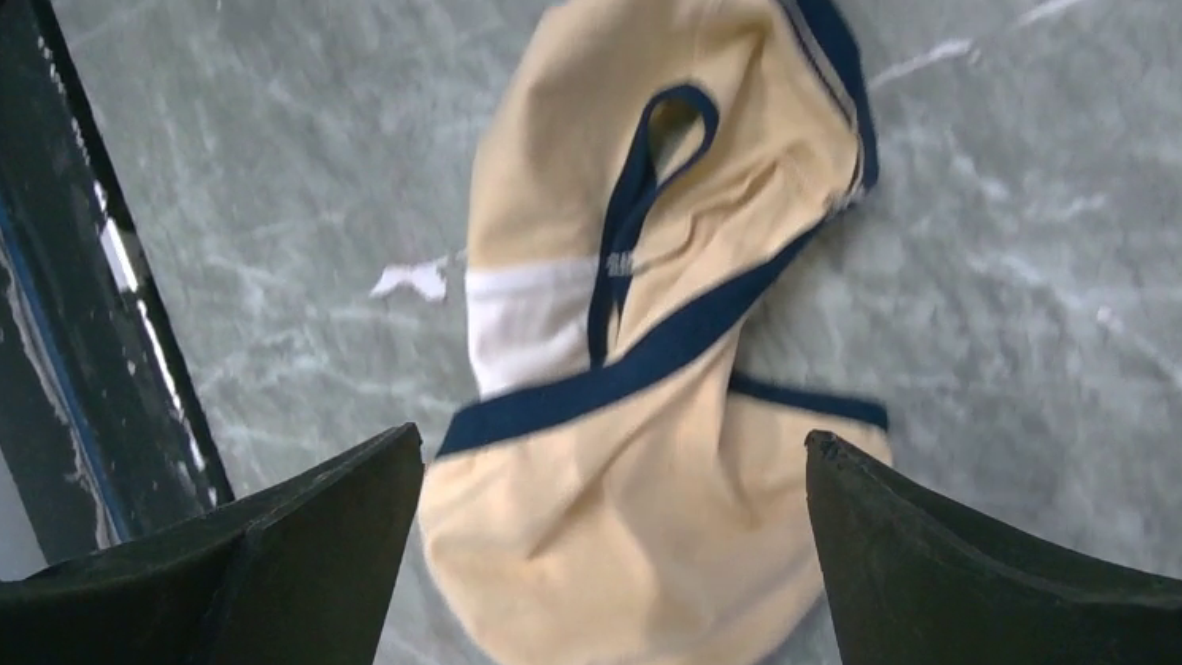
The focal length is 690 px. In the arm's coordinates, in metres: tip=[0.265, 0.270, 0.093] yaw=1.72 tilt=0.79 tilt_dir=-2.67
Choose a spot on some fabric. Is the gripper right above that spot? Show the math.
Fabric: pixel (675, 151)
Where the gripper would land: (662, 406)
Offset right in the image: about -0.006 m
Offset up in the image: about 0.074 m
Image right, in the arm's axes = (cos(yaw), sin(yaw)) = (cos(1.72), sin(1.72)) = (-0.149, 0.989)
Image up, in the arm's axes = (-sin(yaw), cos(yaw)) = (-0.989, -0.149)
Move = offset right * image right + offset up * image up = -0.006 * (-0.149, 0.989) + 0.074 * (-0.989, -0.149) = (-0.072, -0.017) m
Goal = tip + move = (0.265, 0.270) + (-0.072, -0.017) = (0.193, 0.253) m
Distance to move = sqrt((-0.072)^2 + (-0.017)^2) = 0.074 m
Lined up (within 0.02 m)? 0.074 >= 0.02, so no
